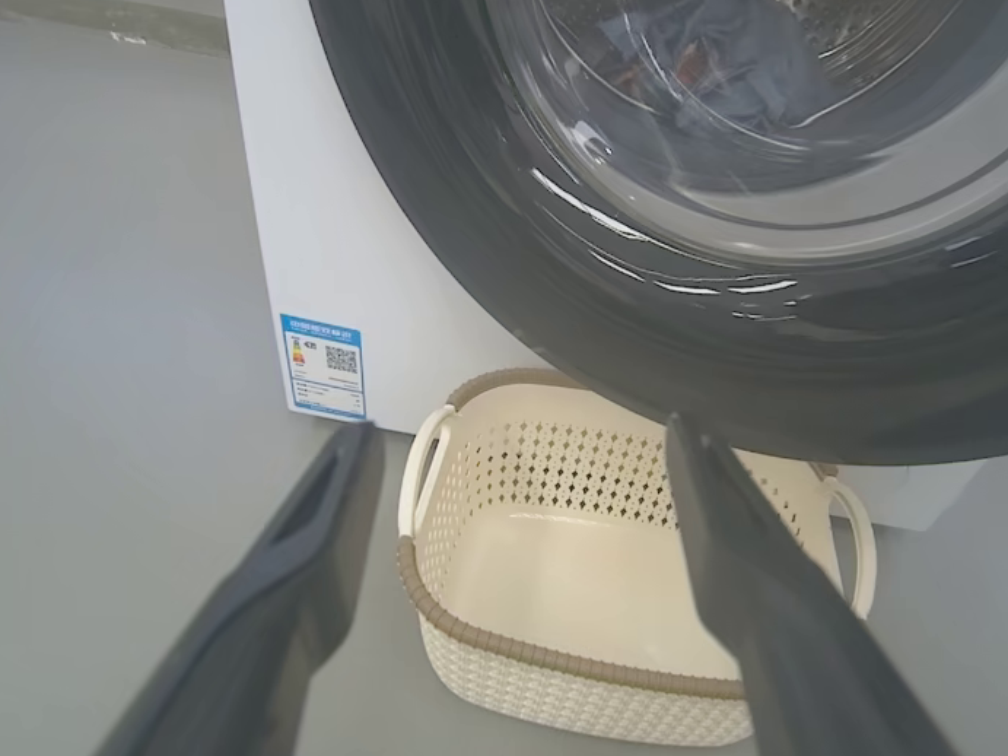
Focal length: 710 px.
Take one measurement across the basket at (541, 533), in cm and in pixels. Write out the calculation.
Physical span ≈ 24.0 cm
Endpoints: (492, 375), (604, 736)
Apparent span = √((604 − 492)² + (736 − 375)²) = 378 px
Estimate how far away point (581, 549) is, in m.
0.568
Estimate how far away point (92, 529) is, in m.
0.522
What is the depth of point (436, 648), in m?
0.415
